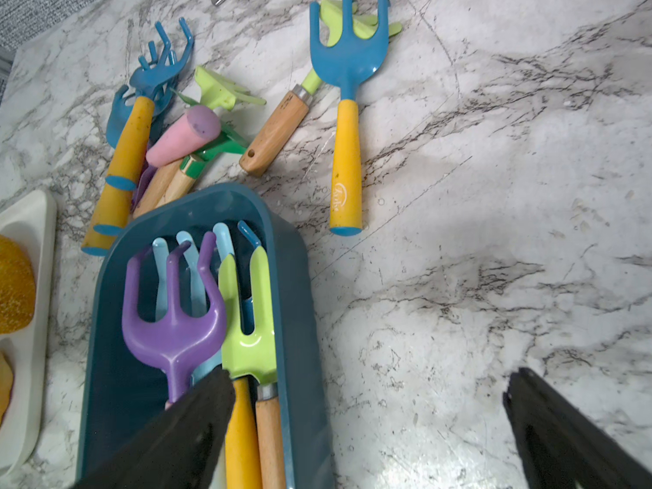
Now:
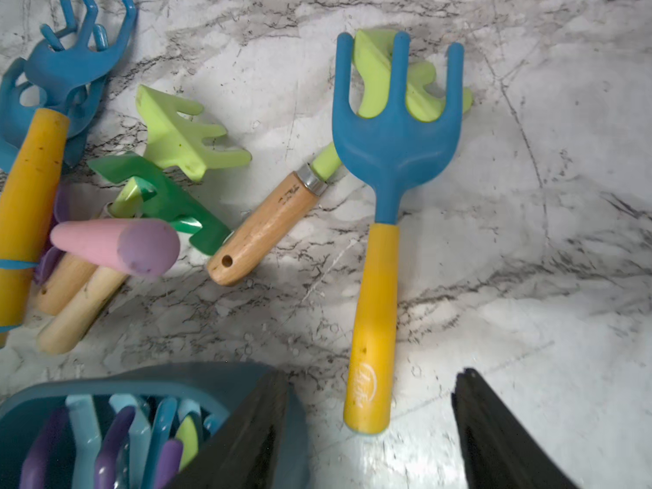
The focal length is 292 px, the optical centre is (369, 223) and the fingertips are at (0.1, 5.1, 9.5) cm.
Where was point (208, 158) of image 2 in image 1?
[237, 95]
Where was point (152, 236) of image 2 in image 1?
[204, 113]
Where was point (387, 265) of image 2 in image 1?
[351, 123]
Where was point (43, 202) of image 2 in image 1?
[140, 148]
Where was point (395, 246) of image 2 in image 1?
[354, 113]
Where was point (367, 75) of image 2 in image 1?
[330, 23]
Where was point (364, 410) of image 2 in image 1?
[340, 212]
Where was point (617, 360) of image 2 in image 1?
[516, 155]
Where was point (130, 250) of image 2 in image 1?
[193, 117]
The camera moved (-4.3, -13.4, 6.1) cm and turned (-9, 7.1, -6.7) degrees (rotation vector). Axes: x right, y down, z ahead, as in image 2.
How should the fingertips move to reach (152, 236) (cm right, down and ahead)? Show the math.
Same point in image 1: (204, 113)
Lens distortion: small
With the camera's turn undone = (204, 113) rotated by (9, -7.1, 6.7) degrees = (155, 19)
Shift in y = 19 - 236 = -217 px
Pixels from centre = 19 - 223 = -204 px
Depth = (focal length × move down - pixels from centre × move ahead) / shift = (292 × (-13.4) - (-204) × 6.1) / (-217) = (-3912.8 - (-1244.4)) / (-217) = -2668.4 / (-217) = 12.3 cm
Right of the camera = (x - centre x) × depth / focal length = (152 - 369) × 12.3 / 292 = -9.1 cm
Down from the camera = (y - centre y) × depth / focal length = (236 - 223) × 12.3 / 292 = 0.5 cm
Offset = (right, down, depth) - fingertips = (-9.1, 0.5, 12.3) - (0.1, 5.1, 9.5) = (-9.2, -4.6, 2.8) cm
Between the fingers? no
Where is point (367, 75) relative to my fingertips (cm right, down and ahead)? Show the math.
Same point in image 1: (330, 23)
Lens distortion: small, but non-square pixels can throw off triangulation
Estimated depth ≈ 16.9 cm
Right of the camera ≈ -0.1 cm
Down from the camera ≈ -7.9 cm
Offset = (right, down, depth) - fingertips = (-0.1, -7.9, 16.9) - (0.1, 5.1, 9.5) = (-0.2, -13.0, 7.4) cm
Between the fingers? no
